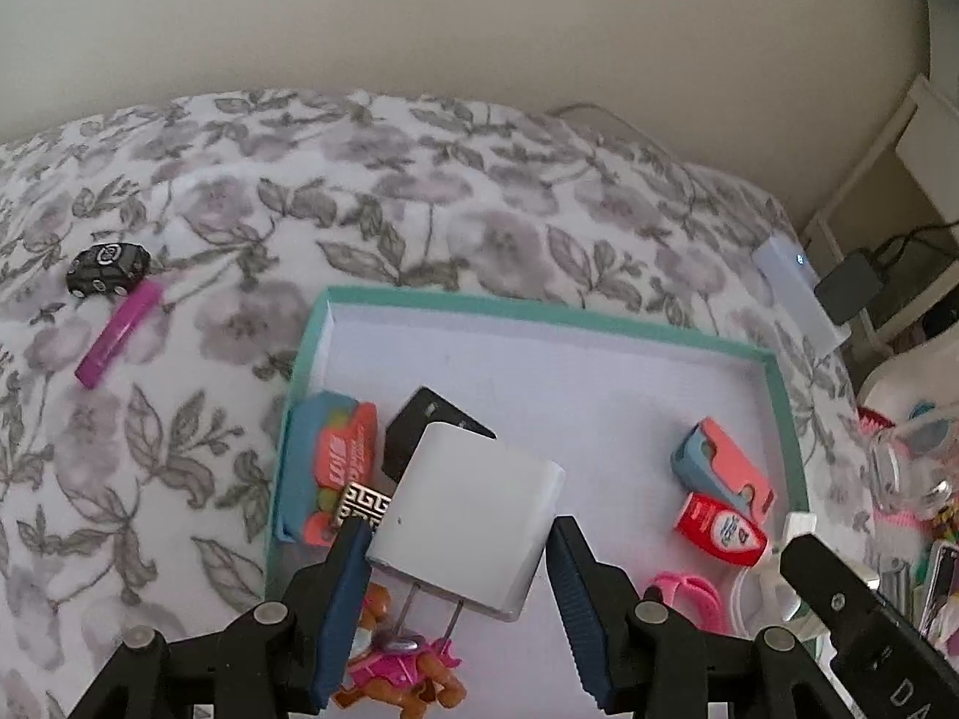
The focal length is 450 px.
Question: Which way would you flick the red bottle at pixel (x=722, y=529), left or right from the camera's view, to widen its gap to the blue-orange pack? Return JSON.
Answer: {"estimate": "right"}

Question: Would pushing the toy dog away from the red bottle at pixel (x=722, y=529) send it rightward in this image? Return JSON.
Answer: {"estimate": "no"}

Question: If pixels are streamed from the bottom row upward, does the blue-orange pack arrive before the purple tube? Return JSON.
Answer: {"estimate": "yes"}

Question: Someone behind the camera is looking at the white plug adapter. Which way should they turn their head to see the black toy car, left or right? Return JSON.
Answer: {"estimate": "left"}

Question: In 'the teal-rimmed box lid is ___ the camera than the white plug adapter', which phrase, farther from or closer to, would make the sentence right? Return JSON.
Answer: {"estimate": "farther from"}

Question: If the arm on the image's right takes whichever of the two is further right, which does it take, the teal-rimmed box lid or the blue-orange pack? Return JSON.
Answer: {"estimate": "the teal-rimmed box lid"}

